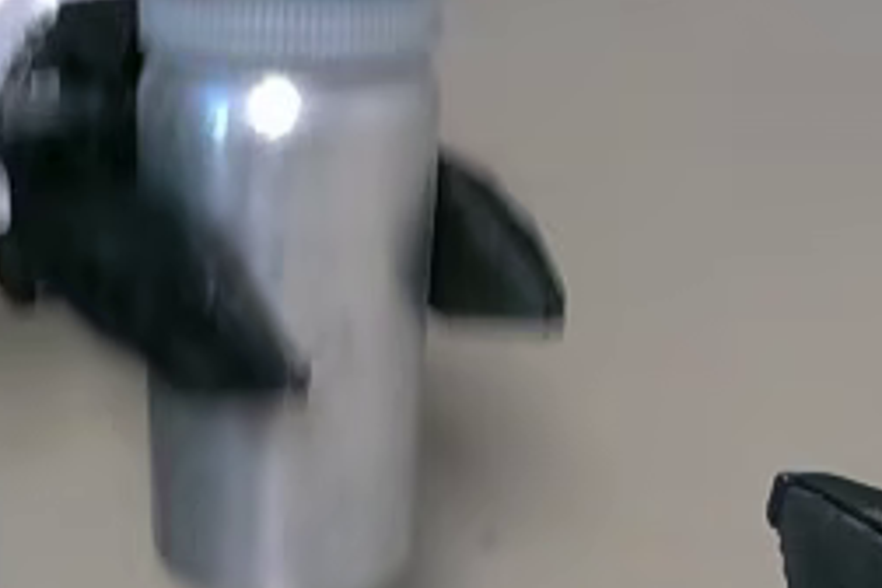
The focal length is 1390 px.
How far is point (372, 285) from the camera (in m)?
0.258
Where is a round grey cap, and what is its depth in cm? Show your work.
Pixel: (250, 8)
Edge pixels: (141, 8), (435, 8)
Size in pixels = 435 − 141 = 294 px
True size ≈ 5.2 cm
Depth = focal length × true size ÷ size in pixels = 1390 × 5.2 ÷ 294 = 24.6 cm
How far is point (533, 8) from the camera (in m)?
0.738
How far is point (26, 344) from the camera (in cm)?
50.3
